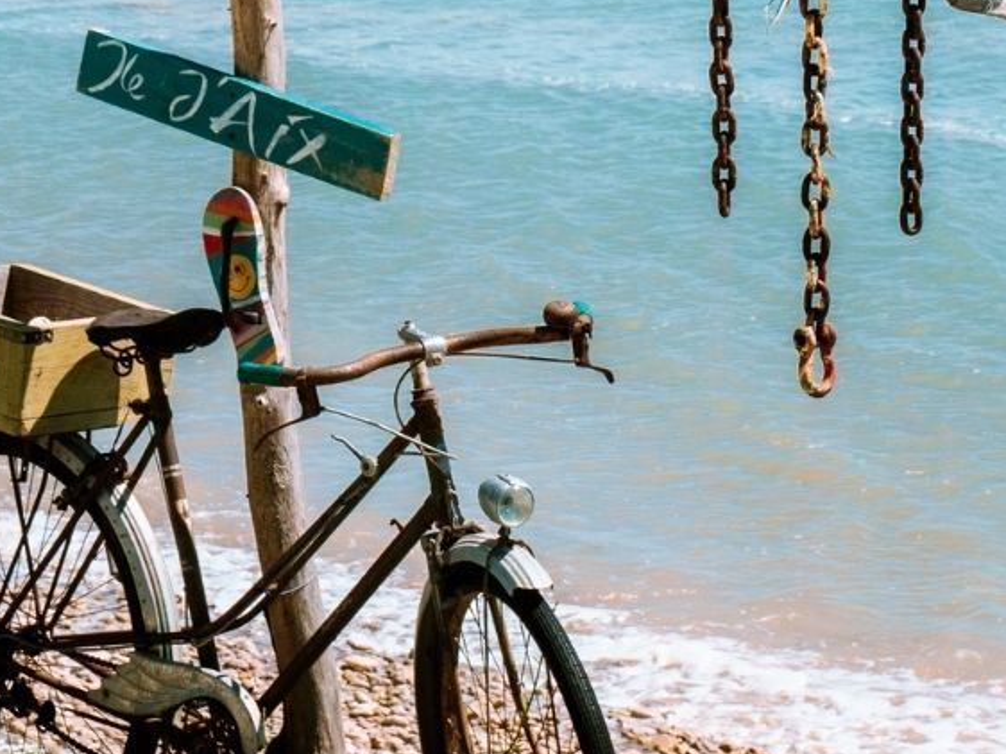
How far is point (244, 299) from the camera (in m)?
5.066
